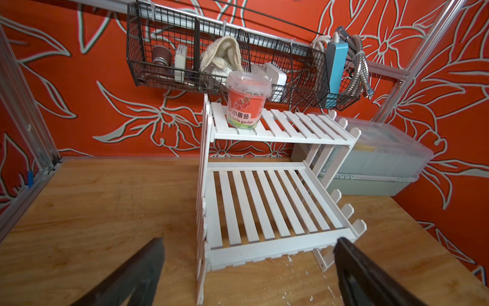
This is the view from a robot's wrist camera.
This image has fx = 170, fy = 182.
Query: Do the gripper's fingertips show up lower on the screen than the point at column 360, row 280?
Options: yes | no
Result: no
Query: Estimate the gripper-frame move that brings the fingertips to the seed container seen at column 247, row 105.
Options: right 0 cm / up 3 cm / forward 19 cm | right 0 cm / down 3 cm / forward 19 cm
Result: right 0 cm / up 3 cm / forward 19 cm
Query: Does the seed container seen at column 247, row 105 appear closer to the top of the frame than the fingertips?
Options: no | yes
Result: yes
